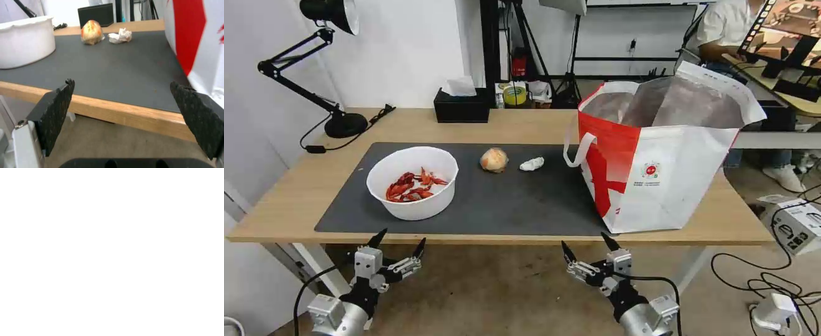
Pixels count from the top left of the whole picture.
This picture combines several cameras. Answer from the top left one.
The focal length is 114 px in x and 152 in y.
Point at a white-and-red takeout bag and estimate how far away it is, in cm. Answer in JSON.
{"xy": [198, 39], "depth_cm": 14.5}
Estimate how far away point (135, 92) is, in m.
0.20
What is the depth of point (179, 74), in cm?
22.1
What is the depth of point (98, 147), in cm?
101.5
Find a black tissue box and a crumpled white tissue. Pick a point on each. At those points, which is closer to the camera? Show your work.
Black tissue box: at (95, 14), depth: about 68.7 cm
Crumpled white tissue: at (120, 36), depth: about 38.3 cm
Comparison: 38.3 < 68.7
Answer: crumpled white tissue
